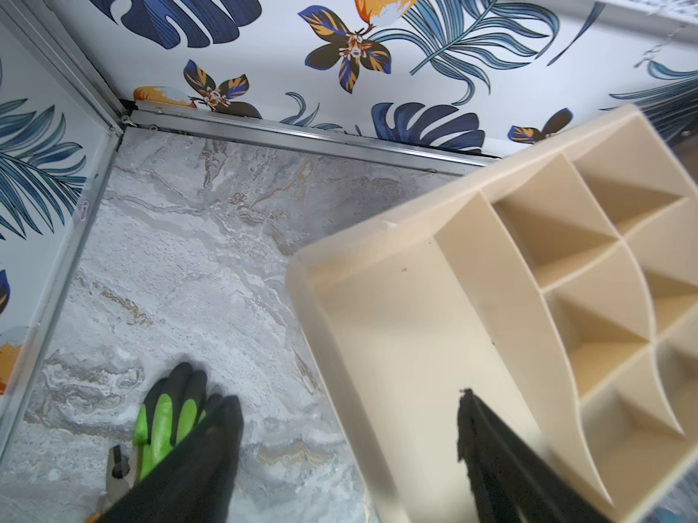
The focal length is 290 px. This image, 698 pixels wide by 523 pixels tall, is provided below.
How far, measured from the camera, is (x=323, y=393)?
1.184 ft

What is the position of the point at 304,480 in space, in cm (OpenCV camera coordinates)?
(-5.0, 22.7, 33.7)

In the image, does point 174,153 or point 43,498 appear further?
point 174,153

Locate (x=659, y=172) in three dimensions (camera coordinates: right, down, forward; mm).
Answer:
(162, -43, 148)

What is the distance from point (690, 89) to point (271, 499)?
0.688 meters

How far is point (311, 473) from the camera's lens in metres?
0.340

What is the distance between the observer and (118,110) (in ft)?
1.397

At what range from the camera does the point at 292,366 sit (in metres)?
0.364

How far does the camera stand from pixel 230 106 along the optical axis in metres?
0.452

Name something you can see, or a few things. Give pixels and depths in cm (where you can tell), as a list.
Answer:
- green work glove (162,416): 31.6 cm
- beige organizer (393,340)

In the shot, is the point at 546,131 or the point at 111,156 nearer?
the point at 111,156

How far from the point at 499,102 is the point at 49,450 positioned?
664mm

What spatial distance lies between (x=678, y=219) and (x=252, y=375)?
381 mm

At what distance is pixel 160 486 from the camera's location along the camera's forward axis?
0.214 ft

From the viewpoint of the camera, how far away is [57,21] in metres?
0.328

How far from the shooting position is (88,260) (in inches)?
14.34

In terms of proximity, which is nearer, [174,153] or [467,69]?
[467,69]

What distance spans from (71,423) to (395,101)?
1.760ft
